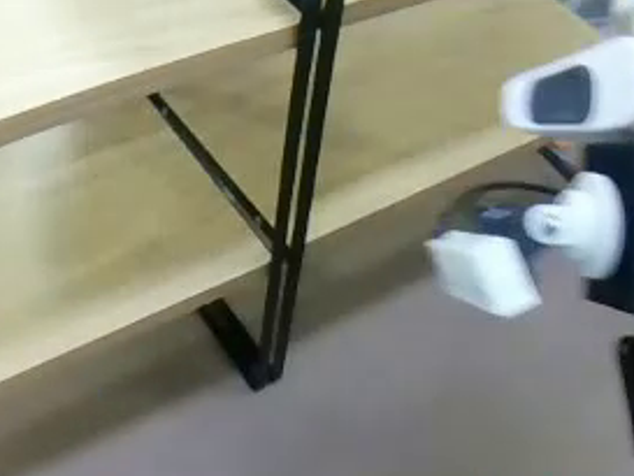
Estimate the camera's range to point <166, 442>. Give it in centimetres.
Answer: 61.1 cm
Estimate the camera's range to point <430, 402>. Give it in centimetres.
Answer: 66.4 cm
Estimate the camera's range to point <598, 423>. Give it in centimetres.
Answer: 67.3 cm
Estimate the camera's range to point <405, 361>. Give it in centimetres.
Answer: 68.5 cm
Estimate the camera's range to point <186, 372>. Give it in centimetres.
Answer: 65.2 cm
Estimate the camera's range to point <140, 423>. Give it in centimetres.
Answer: 61.9 cm
